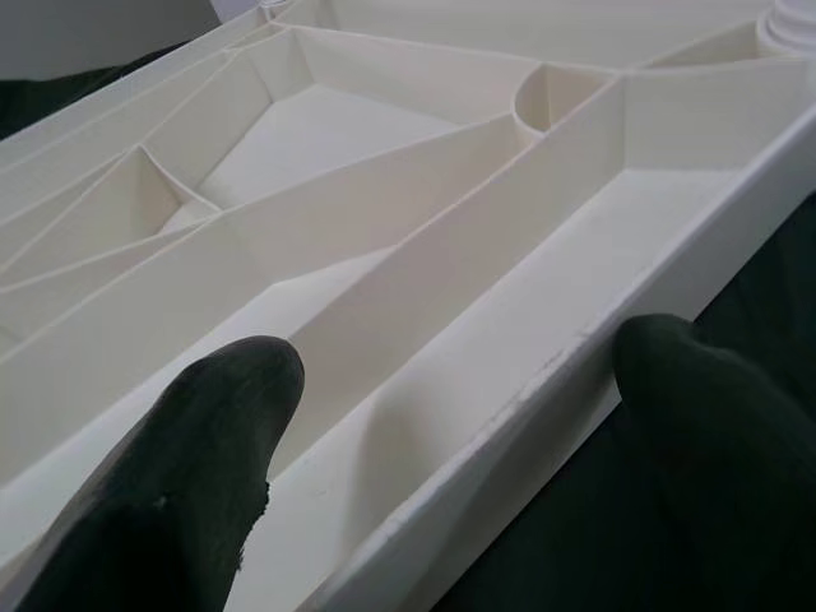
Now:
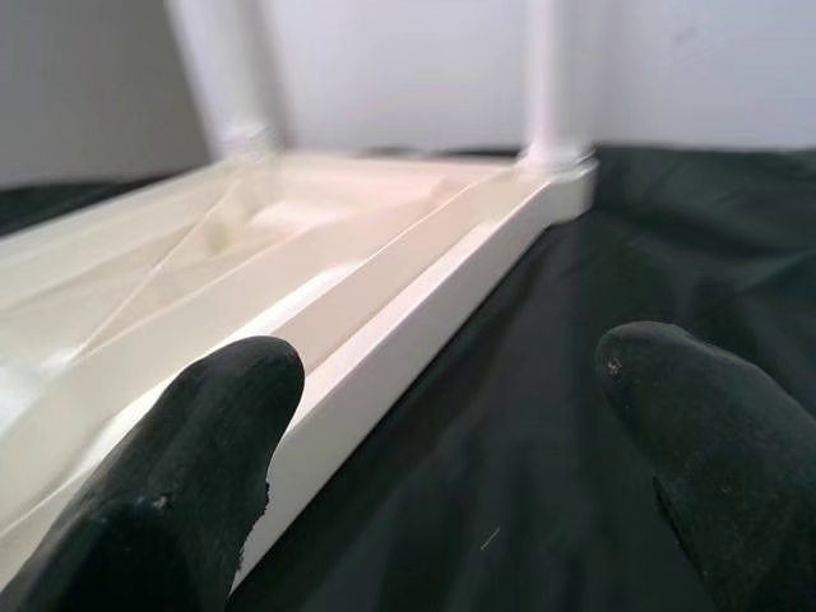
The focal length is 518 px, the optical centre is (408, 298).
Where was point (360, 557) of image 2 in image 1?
out of view
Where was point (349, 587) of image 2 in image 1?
out of view
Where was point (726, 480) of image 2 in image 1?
on the gripper
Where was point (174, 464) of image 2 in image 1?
on the gripper
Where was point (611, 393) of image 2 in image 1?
on the gripper
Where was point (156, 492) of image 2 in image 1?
on the gripper
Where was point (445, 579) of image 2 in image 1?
out of view
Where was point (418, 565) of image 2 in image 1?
out of view
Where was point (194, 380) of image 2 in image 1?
on the gripper
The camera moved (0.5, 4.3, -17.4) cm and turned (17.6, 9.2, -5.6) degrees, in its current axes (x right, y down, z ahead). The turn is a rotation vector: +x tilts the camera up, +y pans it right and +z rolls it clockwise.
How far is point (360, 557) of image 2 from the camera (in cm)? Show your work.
Match in image 1: out of view, so can't triangulate
Depth by eye ≈ 15.7 cm
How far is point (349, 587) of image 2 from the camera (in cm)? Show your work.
Match in image 1: out of view, so can't triangulate
Depth by eye ≈ 14.8 cm
